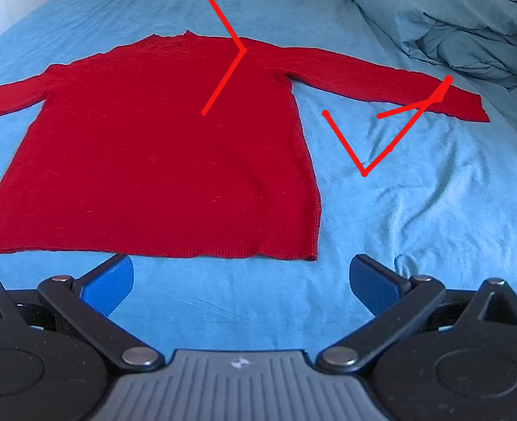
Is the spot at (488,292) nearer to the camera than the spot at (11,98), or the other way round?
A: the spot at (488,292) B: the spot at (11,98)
A

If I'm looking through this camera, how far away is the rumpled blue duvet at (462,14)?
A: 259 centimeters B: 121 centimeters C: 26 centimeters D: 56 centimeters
D

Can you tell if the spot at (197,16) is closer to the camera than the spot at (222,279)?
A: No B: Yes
A

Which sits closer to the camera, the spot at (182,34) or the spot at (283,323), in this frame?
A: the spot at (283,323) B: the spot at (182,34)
A

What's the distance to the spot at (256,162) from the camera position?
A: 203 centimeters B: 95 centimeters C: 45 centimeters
C

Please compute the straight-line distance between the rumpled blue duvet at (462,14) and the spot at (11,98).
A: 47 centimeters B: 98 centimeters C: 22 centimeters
B

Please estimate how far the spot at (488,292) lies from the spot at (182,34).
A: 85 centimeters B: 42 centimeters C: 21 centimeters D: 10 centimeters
A

